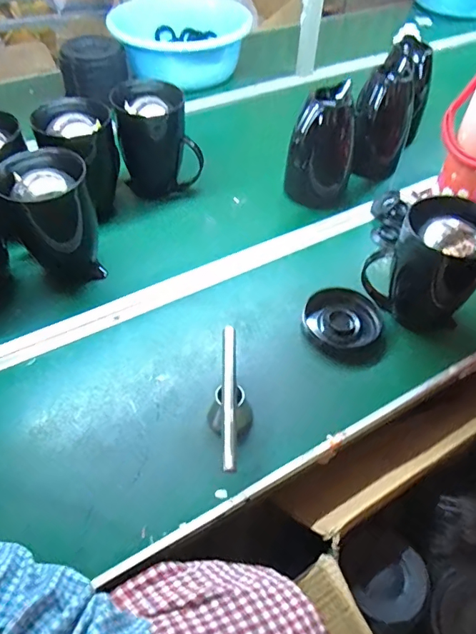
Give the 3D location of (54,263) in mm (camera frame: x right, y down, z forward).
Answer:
(-296, -86, 753)

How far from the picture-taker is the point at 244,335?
0.732 m

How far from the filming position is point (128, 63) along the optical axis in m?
1.182

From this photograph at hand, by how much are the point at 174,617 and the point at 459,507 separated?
43.0 cm

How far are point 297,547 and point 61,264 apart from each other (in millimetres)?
577

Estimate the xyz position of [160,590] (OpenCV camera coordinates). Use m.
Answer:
(-0.073, 0.260, 0.442)

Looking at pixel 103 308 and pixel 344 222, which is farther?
pixel 344 222

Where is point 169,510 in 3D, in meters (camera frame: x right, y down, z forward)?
(-0.083, 0.233, 0.561)

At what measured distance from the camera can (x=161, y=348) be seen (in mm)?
710

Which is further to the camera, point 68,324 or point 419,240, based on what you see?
point 68,324

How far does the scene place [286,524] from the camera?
708 mm

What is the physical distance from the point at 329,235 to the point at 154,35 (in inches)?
35.68

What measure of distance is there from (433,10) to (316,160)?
1354mm

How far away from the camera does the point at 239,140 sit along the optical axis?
39.81 inches

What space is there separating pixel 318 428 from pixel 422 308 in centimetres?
24.7

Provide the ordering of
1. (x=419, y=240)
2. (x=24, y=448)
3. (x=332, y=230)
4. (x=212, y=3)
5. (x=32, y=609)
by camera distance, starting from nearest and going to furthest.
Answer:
(x=32, y=609)
(x=24, y=448)
(x=419, y=240)
(x=332, y=230)
(x=212, y=3)

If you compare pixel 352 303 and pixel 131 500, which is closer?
pixel 131 500

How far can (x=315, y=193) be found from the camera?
3.045 feet

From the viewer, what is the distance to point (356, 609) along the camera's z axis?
20.61 inches

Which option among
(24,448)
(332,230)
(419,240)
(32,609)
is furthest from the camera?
(332,230)

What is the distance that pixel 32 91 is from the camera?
1.163 m

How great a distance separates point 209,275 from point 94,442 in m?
0.335

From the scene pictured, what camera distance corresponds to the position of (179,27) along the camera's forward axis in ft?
4.548
